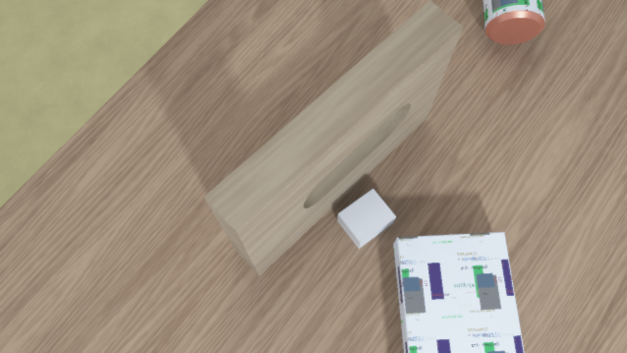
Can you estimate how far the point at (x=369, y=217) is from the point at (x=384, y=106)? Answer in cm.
12.2 centimetres.

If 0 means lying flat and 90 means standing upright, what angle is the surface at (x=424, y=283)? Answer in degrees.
0°.

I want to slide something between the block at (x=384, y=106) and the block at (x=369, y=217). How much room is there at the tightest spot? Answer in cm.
1.1 centimetres.

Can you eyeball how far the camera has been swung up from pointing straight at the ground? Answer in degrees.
20°.

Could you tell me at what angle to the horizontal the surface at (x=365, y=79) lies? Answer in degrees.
0°.

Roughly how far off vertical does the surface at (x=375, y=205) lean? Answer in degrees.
90°.

